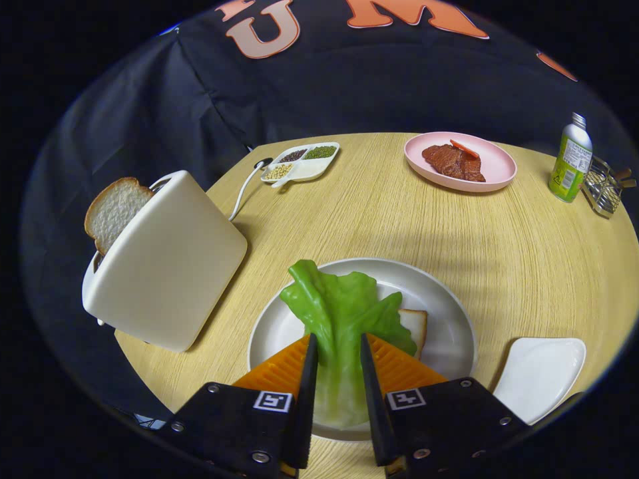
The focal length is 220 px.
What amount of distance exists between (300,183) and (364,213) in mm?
165

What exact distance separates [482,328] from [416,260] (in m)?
0.11

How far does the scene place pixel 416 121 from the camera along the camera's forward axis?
18.82 inches

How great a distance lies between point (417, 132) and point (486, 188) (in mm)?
386

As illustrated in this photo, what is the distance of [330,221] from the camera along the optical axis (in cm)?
30.9

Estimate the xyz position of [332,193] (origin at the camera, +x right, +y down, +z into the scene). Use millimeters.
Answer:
(20, -86, 350)

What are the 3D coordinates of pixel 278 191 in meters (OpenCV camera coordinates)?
(-0.080, -0.105, 0.409)

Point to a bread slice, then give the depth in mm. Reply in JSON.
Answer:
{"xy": [415, 324], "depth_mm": 153}

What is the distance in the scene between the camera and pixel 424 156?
336 millimetres

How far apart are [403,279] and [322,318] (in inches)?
3.67

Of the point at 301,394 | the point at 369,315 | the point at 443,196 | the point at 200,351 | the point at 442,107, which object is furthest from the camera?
the point at 442,107

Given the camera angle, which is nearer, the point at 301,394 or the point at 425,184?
the point at 301,394

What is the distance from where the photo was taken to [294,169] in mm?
422

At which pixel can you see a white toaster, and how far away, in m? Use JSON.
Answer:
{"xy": [168, 263], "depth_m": 0.188}

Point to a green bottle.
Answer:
[571, 160]

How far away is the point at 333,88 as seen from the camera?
1.674 feet

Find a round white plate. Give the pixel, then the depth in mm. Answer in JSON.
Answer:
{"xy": [445, 306], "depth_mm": 155}

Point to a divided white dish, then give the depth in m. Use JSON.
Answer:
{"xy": [305, 163], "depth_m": 0.430}

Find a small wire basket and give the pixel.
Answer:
(604,185)

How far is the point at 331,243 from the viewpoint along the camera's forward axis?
0.921 ft

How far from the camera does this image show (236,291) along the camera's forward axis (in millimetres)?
273

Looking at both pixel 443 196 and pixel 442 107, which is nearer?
pixel 443 196

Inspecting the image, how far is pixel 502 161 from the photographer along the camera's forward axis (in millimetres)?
258
